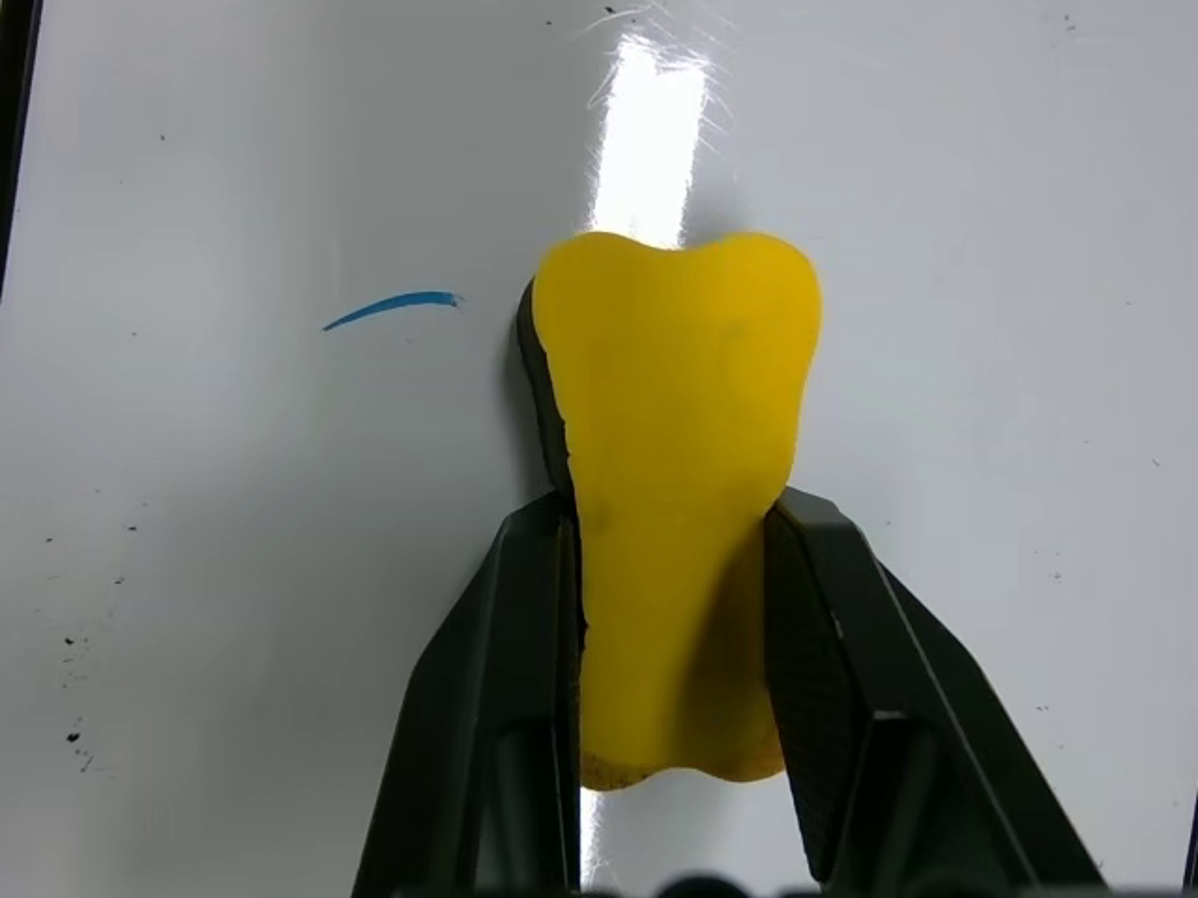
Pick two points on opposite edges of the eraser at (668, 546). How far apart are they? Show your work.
Real span ≈ 6.3 cm
Edge pixels: (668, 249), (668, 767)
Span in the image = 767 - 249 = 518 px
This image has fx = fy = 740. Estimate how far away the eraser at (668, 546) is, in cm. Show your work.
Distance from the camera = focal length × real span / span in the image = 740 × 6.3 / 518 = 9.0 cm
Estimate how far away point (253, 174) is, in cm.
9.8
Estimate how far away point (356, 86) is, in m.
0.099
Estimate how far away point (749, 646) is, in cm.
8.9
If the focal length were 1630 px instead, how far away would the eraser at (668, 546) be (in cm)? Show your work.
Distance from the camera = focal length × real span / span in the image = 1630 × 6.3 / 518 = 19.8 cm
